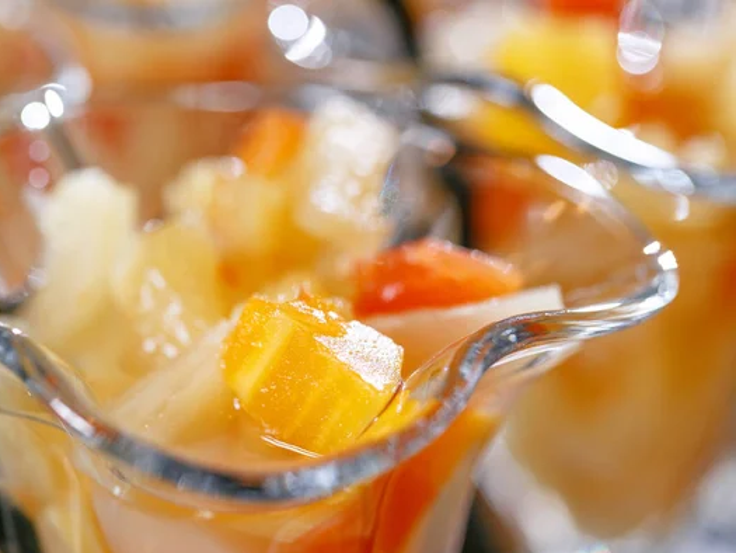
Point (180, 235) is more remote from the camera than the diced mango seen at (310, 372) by 31 millimeters.
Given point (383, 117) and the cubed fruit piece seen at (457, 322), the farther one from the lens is point (383, 117).
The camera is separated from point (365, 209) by 213 millimeters.
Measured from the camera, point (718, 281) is 229 millimeters away.
